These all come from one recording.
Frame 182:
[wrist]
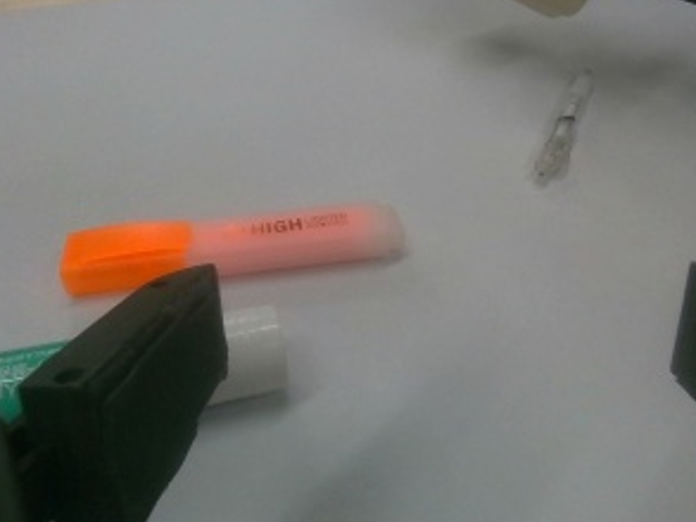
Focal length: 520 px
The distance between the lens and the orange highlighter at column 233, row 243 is 19.3 cm.
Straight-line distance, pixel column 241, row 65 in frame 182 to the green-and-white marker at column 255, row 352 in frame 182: 22.9 cm.
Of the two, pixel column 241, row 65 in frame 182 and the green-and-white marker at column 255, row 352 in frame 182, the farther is pixel column 241, row 65 in frame 182.
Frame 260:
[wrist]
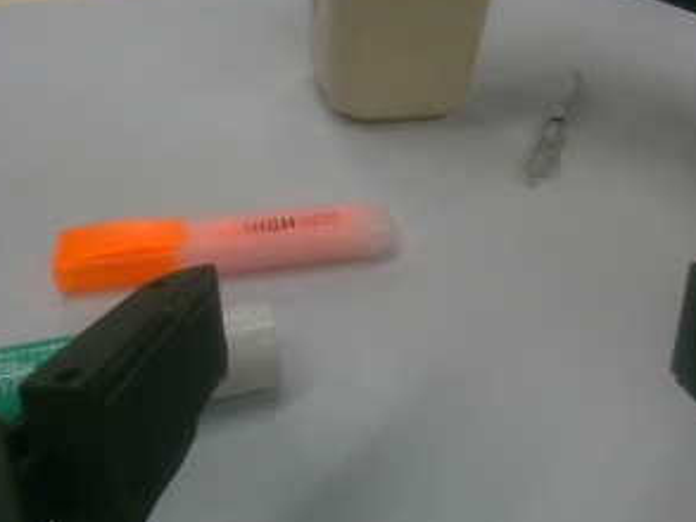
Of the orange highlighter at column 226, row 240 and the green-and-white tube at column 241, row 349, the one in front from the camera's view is the green-and-white tube.
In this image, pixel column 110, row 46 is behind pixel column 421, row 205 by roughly 8.7 cm.
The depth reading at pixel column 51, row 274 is 19.5 cm.
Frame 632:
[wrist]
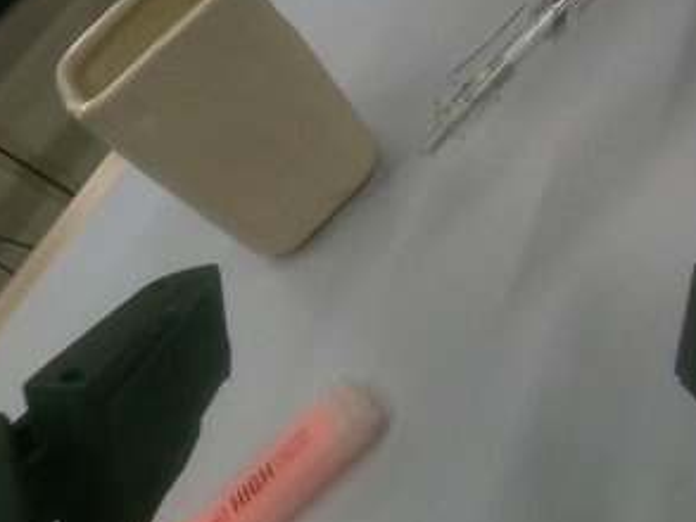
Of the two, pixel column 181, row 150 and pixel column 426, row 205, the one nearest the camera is pixel column 181, row 150.
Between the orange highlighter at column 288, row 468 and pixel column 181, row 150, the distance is 12.0 cm.
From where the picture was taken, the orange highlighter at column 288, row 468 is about 18.0 cm away.
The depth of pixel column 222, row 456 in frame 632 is 21.7 cm.
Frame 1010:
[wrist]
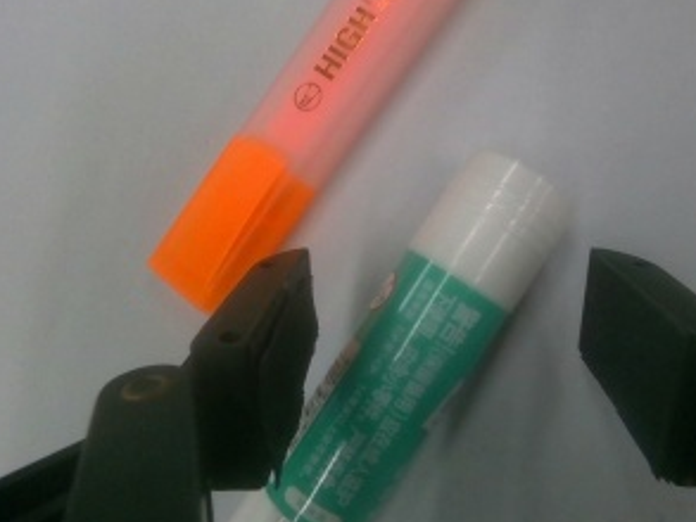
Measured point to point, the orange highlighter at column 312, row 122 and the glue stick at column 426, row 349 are 6.1 cm apart.
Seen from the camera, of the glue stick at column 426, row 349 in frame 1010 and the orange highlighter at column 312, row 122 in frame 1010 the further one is the orange highlighter.
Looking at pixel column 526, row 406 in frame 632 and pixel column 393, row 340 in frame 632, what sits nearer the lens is pixel column 526, row 406 in frame 632.
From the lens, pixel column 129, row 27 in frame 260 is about 34.5 cm away.
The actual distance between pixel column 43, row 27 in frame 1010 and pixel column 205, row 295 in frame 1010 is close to 10.8 cm.
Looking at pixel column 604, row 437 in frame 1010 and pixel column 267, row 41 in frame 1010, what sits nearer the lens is pixel column 604, row 437 in frame 1010.
